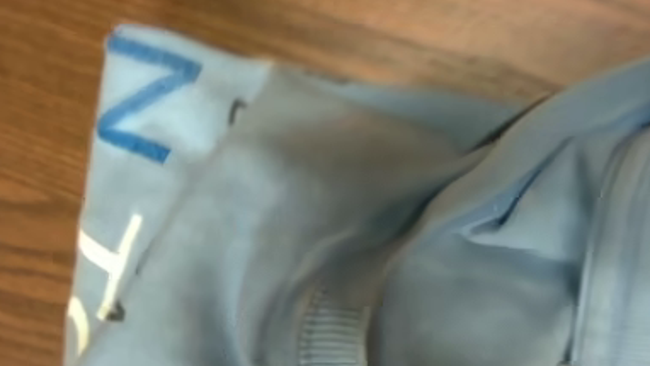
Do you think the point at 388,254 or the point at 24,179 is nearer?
the point at 388,254

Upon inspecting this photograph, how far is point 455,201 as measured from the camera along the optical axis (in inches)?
6.56

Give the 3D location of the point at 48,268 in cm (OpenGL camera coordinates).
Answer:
(-10.8, -3.3, -21.2)

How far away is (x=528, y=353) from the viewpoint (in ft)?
0.555

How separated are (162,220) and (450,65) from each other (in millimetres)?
103

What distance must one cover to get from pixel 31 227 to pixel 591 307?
0.660ft

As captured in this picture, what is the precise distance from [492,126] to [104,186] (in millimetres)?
126

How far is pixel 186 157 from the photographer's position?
0.174 m

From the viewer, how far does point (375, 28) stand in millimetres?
181

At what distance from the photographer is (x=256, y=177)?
0.169 meters

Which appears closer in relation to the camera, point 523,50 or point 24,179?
point 523,50

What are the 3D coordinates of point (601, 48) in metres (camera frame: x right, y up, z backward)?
(0.083, 0.040, -0.169)

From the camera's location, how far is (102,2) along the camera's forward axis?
0.196m

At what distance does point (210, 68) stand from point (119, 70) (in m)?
0.028

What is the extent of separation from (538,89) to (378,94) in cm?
5.0

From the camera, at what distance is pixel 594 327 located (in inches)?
6.55

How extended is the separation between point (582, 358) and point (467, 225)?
0.182ft

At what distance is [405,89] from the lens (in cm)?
18.1

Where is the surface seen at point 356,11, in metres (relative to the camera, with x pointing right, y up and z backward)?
(0.010, 0.054, -0.181)

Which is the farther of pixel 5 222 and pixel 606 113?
pixel 5 222

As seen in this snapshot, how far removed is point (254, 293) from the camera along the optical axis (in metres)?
0.166
